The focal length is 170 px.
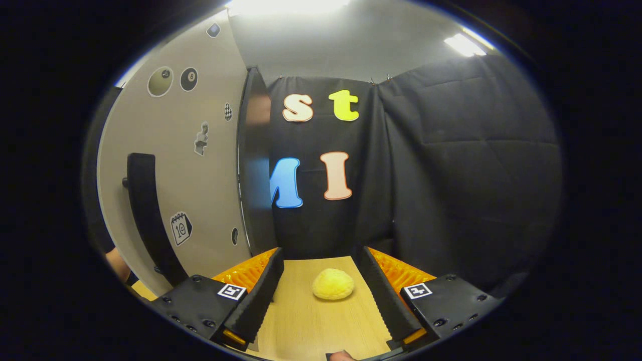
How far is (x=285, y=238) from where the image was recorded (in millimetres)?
833

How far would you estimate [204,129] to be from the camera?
0.647ft

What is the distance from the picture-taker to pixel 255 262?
110 millimetres

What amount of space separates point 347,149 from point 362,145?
96mm

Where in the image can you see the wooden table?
(311, 326)

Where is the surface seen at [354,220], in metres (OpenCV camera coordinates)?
(0.182, 0.232, 0.867)

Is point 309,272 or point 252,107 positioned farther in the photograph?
point 309,272

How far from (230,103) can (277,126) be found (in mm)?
565

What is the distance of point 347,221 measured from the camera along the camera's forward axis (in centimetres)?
86.4

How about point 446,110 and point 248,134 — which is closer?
point 248,134

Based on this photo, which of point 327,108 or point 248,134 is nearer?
point 248,134

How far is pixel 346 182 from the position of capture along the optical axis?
0.861 meters

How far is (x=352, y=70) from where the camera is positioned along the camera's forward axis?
886 mm

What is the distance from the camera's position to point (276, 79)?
80.5cm

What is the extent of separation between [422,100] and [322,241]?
1.056 m

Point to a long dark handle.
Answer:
(148, 215)

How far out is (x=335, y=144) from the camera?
33.66 inches

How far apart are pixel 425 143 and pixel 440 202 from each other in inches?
13.33

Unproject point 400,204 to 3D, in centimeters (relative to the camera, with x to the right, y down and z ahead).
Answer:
(42.5, 12.2, 78.8)
